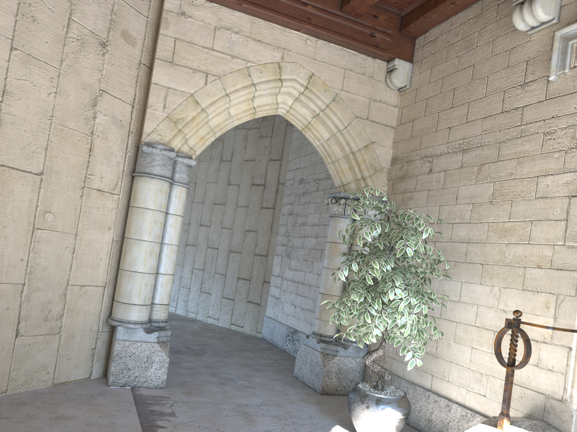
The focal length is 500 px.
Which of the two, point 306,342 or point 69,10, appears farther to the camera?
point 306,342

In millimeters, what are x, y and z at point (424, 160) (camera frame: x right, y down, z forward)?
(1089, -633, 4010)

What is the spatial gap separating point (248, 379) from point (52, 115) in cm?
258

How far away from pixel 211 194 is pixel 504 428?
232 inches

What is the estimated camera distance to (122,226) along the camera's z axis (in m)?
3.75

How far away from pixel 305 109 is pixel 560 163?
2.14 meters

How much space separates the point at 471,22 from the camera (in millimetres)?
3730

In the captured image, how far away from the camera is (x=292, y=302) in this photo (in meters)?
5.96

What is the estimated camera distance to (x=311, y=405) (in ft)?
12.5

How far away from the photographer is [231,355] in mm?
5214

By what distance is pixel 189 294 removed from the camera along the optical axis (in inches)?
304

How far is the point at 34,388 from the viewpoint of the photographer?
127 inches

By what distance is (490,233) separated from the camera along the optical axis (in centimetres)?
323

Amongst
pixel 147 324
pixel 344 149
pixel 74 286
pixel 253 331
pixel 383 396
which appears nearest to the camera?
pixel 383 396

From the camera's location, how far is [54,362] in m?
3.34

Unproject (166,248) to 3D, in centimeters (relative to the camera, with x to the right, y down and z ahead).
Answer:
(-93, 7, 381)

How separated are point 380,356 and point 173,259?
1.87m

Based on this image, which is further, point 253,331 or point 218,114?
point 253,331

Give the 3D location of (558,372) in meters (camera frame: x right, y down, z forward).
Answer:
(1.43, 0.71, 2.64)

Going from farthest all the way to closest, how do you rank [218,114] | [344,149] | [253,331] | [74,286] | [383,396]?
1. [253,331]
2. [344,149]
3. [218,114]
4. [74,286]
5. [383,396]

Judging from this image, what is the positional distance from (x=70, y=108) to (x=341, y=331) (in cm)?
273

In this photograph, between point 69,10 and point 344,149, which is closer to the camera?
point 69,10

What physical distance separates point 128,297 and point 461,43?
3.13 metres
